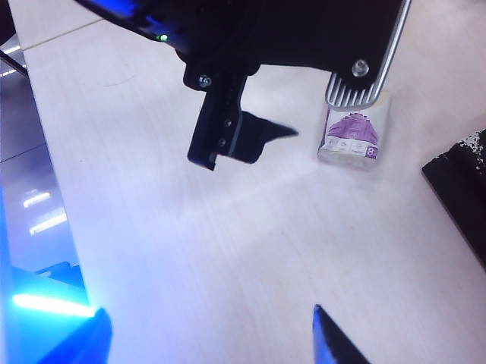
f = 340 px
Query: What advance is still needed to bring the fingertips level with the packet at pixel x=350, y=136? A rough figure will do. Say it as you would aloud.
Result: Twenty-three centimetres.
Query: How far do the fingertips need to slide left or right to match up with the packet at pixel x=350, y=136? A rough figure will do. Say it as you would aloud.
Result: Right: ten centimetres.
